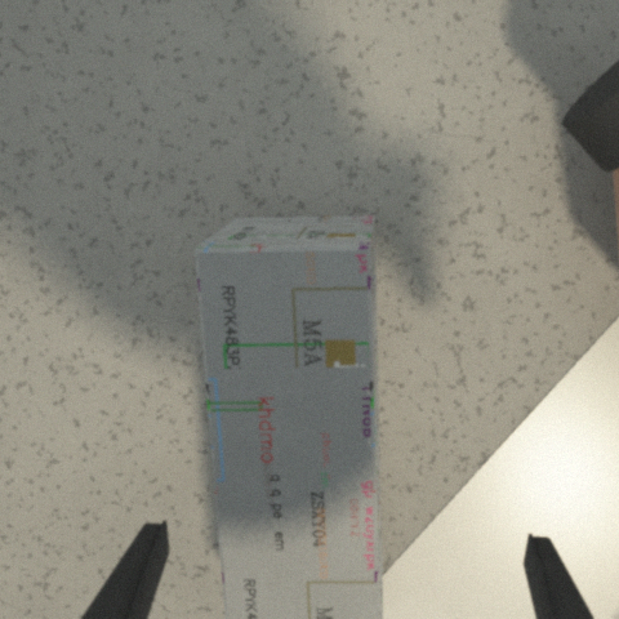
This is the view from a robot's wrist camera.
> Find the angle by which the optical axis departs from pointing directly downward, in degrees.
16
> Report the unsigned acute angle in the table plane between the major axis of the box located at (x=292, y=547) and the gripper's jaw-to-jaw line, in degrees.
86
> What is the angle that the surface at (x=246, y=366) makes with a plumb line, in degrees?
90
